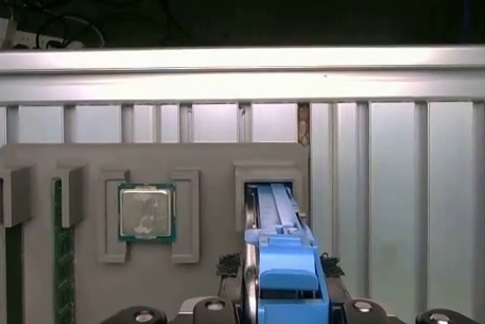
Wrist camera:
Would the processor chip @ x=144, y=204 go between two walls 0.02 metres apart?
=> No
